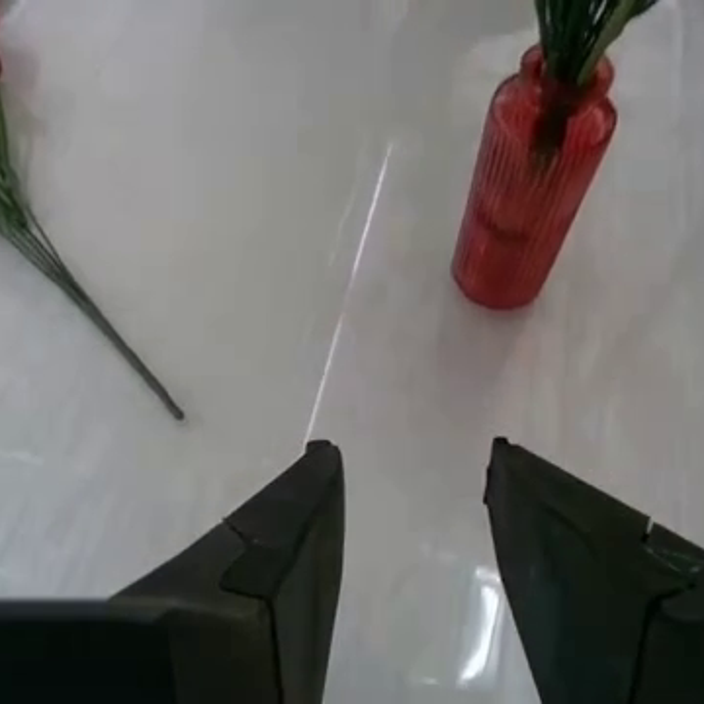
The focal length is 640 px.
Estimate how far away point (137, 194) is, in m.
0.38
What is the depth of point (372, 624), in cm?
27.1
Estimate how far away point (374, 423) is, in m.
0.31
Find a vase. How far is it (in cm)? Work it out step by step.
Location: (532, 178)
Edges: (475, 166), (585, 192)
Size in the image = √((585 - 475)² + (192 - 166)²) = 113 px
True size ≈ 4.9 cm
Depth = focal length × true size / size in the image = 640 × 4.9 / 113 = 27.8 cm
